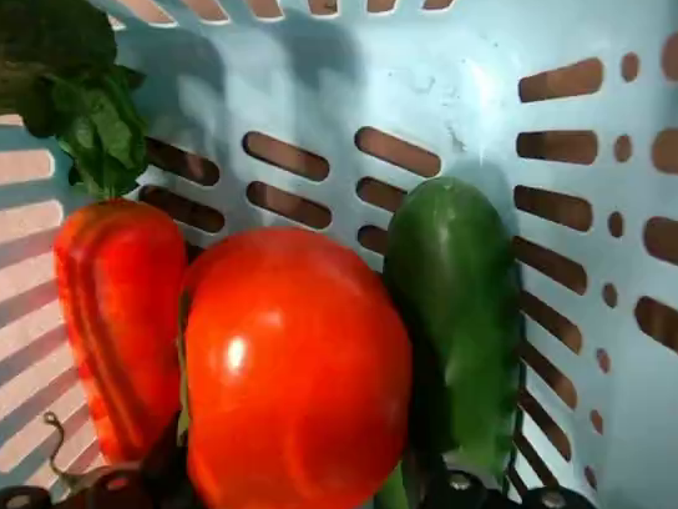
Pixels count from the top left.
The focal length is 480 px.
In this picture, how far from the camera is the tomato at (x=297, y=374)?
I'd say 11.7 centimeters.
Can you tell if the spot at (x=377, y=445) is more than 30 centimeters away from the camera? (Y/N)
N.
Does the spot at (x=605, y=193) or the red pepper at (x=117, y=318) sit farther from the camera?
The red pepper at (x=117, y=318) is deeper.
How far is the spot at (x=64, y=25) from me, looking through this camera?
It's roughly 12.9 centimeters from the lens.
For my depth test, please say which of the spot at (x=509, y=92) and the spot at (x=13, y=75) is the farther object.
The spot at (x=509, y=92) lies farther out.
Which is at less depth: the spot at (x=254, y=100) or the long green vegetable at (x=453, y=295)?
The closer one is the long green vegetable at (x=453, y=295).
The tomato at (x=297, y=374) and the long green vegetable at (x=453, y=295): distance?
They're about 5.3 centimeters apart.
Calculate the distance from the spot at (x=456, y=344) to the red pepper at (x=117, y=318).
About 10.6 centimeters, straight-line.
